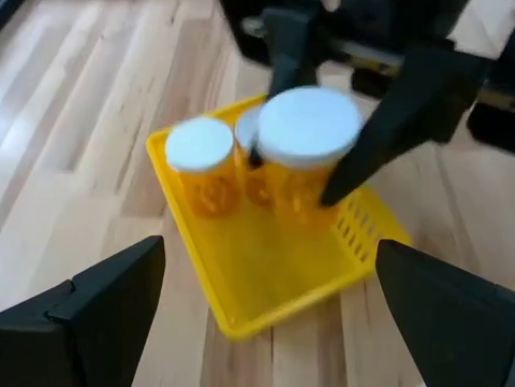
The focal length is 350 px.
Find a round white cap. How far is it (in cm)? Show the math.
Position in the image: (201, 138)
Endpoints: (165, 145), (232, 145)
Size in pixels = 232 - 165 = 67 px
True size ≈ 4.4 cm
Distance from the camera = focal length * true size / size in pixels = 350 * 4.4 / 67 = 23.0 cm
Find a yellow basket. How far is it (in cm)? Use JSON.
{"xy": [269, 270], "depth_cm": 24.5}
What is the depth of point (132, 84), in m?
0.373
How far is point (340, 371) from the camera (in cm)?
20.8
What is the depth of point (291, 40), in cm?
17.5
